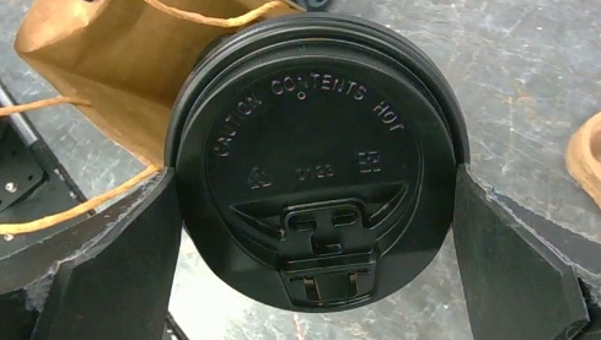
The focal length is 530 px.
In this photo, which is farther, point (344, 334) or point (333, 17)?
point (344, 334)

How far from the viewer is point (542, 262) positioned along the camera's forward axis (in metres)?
0.085

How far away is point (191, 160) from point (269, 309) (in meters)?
0.392

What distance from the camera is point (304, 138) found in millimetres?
139

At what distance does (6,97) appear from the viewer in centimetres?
63.9

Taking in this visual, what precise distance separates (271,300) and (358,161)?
1.95 inches

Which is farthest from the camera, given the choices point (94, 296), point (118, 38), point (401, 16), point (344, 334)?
point (401, 16)

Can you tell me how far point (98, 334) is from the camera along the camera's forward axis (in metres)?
0.093

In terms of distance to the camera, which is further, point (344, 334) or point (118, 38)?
point (344, 334)

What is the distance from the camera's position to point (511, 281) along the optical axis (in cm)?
9.9

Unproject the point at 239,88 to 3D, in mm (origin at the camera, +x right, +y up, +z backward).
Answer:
(-15, 21, -133)

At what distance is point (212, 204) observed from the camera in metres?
0.146

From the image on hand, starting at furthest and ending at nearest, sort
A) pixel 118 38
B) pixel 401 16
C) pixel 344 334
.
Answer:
pixel 401 16 > pixel 344 334 > pixel 118 38

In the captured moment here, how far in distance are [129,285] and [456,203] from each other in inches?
3.24

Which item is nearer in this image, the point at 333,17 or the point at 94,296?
the point at 94,296

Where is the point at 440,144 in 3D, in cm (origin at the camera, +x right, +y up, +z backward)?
(3.7, 0.7, -13.8)

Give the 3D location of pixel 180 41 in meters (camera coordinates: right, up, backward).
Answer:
(-0.098, 0.106, -0.430)

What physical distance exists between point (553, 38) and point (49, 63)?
488 millimetres

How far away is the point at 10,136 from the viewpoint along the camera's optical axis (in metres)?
0.608

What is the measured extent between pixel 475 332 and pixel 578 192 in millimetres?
433

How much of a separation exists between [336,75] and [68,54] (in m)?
0.292

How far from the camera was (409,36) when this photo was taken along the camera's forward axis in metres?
0.580

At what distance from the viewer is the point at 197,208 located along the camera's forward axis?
0.482 feet
